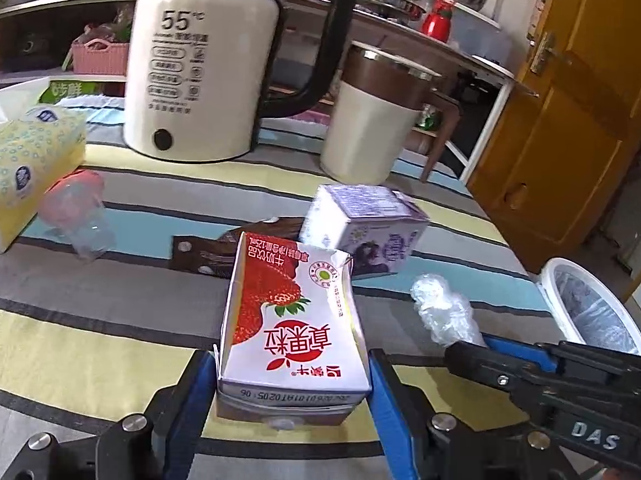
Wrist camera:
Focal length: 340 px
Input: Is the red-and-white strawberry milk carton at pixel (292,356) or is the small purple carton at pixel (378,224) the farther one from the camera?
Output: The small purple carton
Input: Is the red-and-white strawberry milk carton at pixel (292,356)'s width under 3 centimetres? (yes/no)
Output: No
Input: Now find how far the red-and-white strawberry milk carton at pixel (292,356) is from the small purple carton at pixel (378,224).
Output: 11.1 centimetres
